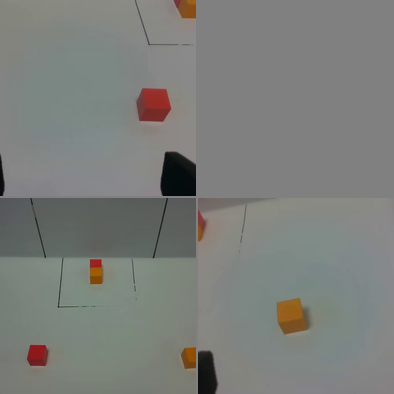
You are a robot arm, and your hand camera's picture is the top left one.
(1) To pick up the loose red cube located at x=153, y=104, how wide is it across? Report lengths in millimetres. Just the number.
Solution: 49
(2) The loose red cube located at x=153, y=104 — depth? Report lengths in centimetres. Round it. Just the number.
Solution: 30
